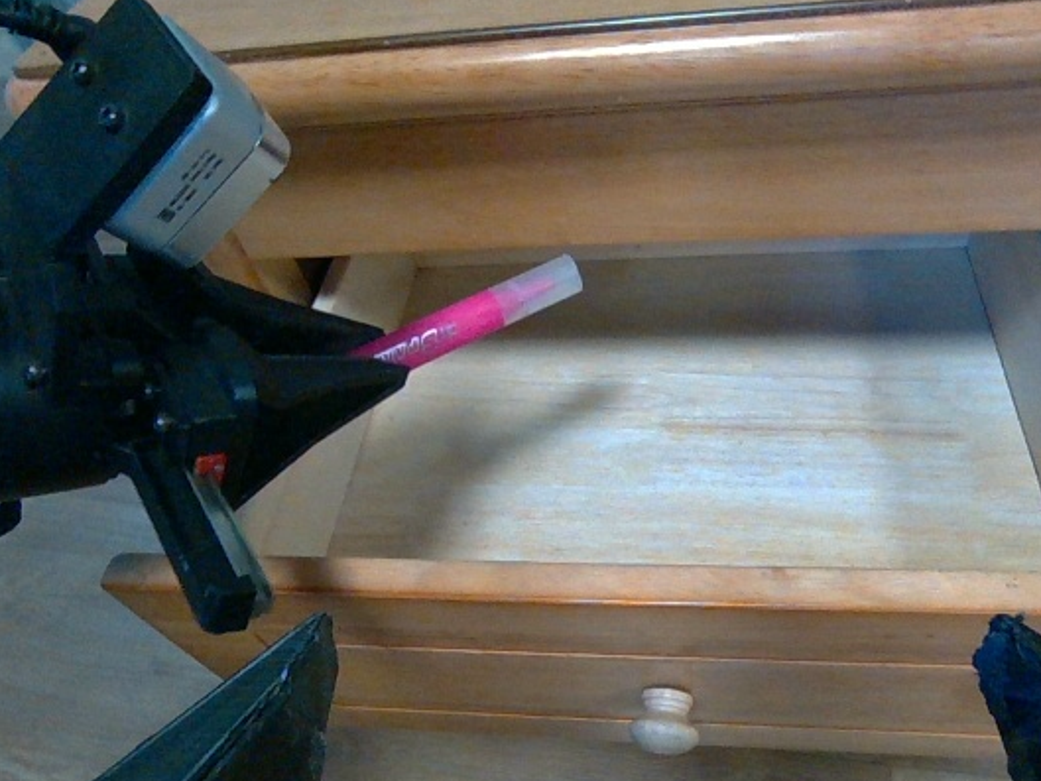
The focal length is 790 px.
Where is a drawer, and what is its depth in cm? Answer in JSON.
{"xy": [736, 459], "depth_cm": 38.5}
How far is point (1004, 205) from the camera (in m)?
0.291
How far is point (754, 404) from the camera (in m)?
0.403
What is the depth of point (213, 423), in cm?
20.1
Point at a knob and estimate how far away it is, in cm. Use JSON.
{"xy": [666, 720], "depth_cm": 27.1}
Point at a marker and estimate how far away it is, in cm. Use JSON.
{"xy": [471, 315], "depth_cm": 29.5}
